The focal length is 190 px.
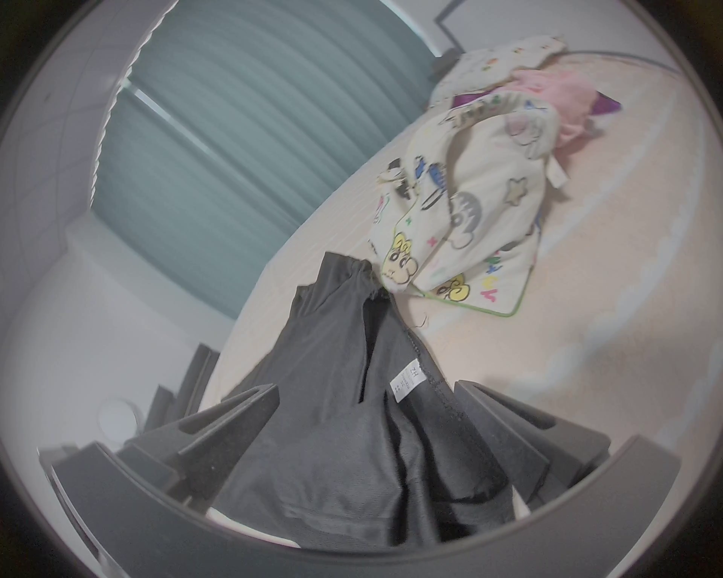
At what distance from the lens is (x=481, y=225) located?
111mm

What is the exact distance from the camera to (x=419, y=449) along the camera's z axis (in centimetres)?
10.2

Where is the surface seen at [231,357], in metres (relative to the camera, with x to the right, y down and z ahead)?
(-0.490, 0.255, 0.631)

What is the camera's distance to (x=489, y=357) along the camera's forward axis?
11.1cm

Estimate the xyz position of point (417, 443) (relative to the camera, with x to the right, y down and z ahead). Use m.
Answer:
(0.037, 0.101, 0.106)

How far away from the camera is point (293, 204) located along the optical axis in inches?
57.28

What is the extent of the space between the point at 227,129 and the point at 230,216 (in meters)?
0.716

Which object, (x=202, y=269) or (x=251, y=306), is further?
(x=202, y=269)

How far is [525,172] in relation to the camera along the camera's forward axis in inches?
3.65

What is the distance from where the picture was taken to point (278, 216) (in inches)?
59.21

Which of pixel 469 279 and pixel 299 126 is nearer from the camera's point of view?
pixel 469 279

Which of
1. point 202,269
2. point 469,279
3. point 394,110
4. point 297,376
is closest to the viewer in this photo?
point 469,279

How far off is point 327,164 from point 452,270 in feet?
4.960

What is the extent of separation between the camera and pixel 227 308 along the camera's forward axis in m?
2.122

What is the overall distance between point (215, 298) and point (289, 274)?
2.030 meters

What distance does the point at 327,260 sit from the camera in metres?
0.332

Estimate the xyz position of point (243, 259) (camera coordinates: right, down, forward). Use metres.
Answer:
(-1.151, -0.290, 1.726)

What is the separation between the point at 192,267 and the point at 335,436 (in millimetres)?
2369

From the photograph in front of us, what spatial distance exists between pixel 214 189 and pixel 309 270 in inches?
60.20

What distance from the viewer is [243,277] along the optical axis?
6.087ft

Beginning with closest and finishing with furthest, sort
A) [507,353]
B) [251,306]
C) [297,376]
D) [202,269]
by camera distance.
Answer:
1. [507,353]
2. [297,376]
3. [251,306]
4. [202,269]

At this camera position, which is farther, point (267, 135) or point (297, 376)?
point (267, 135)

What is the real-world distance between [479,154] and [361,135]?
4.839 ft
